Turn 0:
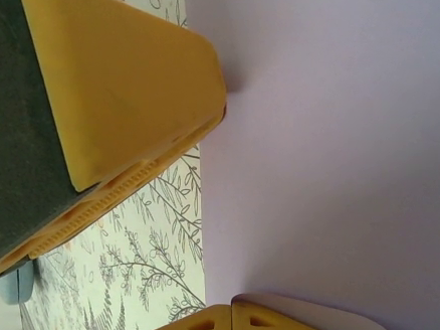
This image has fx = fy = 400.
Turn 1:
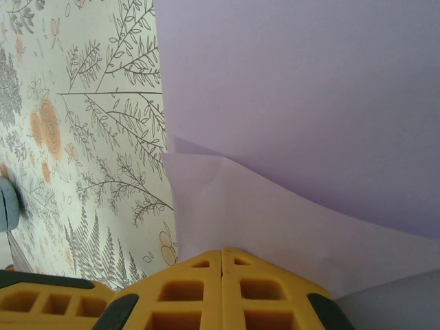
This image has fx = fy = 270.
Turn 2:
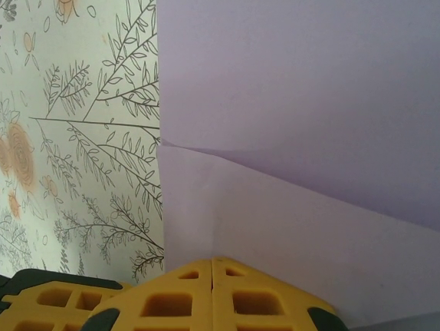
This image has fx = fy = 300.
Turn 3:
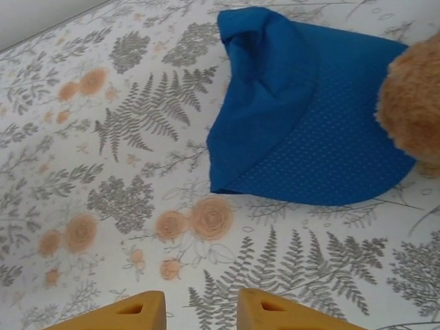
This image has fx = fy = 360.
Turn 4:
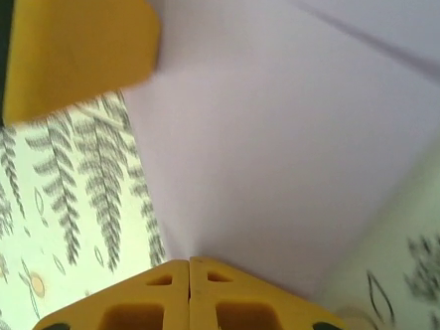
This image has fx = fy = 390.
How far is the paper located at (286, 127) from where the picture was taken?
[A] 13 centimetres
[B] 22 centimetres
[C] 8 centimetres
[C] 8 centimetres

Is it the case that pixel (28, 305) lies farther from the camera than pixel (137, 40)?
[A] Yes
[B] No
[A] Yes

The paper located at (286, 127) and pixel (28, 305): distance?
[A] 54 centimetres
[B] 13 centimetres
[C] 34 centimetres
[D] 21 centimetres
[B] 13 centimetres

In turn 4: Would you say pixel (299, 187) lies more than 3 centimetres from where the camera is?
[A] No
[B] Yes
[B] Yes

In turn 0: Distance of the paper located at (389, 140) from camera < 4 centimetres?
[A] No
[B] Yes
[A] No

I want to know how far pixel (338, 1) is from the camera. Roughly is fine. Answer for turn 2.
6 centimetres

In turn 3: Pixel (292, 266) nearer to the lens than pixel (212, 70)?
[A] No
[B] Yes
[B] Yes

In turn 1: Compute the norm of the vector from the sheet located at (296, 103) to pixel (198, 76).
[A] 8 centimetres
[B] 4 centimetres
[B] 4 centimetres

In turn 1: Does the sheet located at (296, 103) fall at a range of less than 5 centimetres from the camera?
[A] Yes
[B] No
[B] No

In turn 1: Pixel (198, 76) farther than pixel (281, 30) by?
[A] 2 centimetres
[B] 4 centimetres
[A] 2 centimetres

